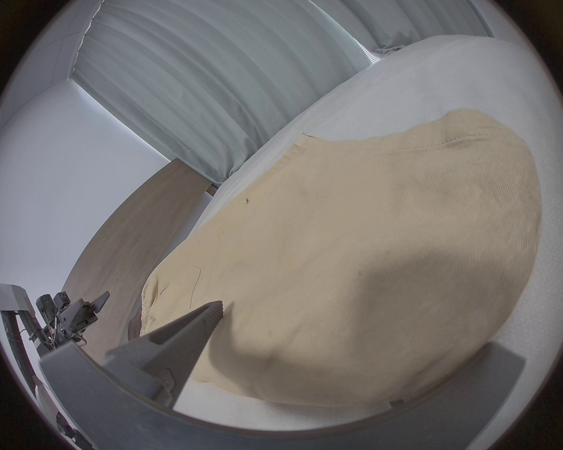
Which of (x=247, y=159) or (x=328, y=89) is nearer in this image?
(x=328, y=89)

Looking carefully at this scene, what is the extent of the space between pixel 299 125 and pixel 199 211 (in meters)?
0.945

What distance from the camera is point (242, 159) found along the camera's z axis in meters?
1.058

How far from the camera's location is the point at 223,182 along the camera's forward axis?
1.219 meters

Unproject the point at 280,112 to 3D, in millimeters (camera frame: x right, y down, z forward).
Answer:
(-2, -726, 836)

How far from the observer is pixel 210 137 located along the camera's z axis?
96.1 centimetres

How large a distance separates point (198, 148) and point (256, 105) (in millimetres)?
558

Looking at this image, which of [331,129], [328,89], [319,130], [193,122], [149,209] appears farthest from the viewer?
[193,122]

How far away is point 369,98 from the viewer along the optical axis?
18.2 centimetres

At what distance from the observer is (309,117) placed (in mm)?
422

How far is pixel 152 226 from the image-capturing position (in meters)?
0.751

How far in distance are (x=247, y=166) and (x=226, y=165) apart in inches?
18.37

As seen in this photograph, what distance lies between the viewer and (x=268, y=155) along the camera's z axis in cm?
46.8

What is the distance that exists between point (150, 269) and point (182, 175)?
758 millimetres

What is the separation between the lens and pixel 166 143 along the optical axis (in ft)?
3.139

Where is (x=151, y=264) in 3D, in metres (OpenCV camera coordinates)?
(-0.716, 0.213, 0.666)

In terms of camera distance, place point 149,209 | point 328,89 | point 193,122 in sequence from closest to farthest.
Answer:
point 328,89
point 149,209
point 193,122

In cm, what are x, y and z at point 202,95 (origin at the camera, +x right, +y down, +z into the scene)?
(-51.9, -85.7, 73.7)

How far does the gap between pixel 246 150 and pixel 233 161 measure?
16.7 centimetres

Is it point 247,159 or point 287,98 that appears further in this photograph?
point 247,159

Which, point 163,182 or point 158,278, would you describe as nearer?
point 158,278

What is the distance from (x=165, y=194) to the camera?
0.892 m

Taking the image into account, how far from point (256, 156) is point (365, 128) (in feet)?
2.434
